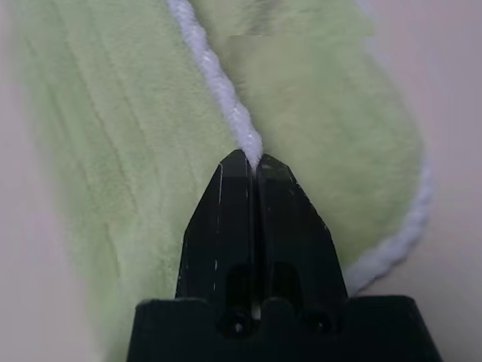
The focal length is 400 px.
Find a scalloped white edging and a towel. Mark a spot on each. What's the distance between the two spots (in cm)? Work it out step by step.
Scalloped white edging: at (378, 260), depth: about 12.7 cm
Towel: at (192, 27), depth: about 15.2 cm
Gap across the image: about 10.1 cm
Depth gap = 15.2 - 12.7 = 2.5 cm
Total distance = sqrt(gap across the image^2 + depth gap^2) = sqrt(10.1^2 + 2.5^2) = 10.4 cm
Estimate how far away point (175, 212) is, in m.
0.14
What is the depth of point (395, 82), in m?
0.17
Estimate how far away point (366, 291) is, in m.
0.13
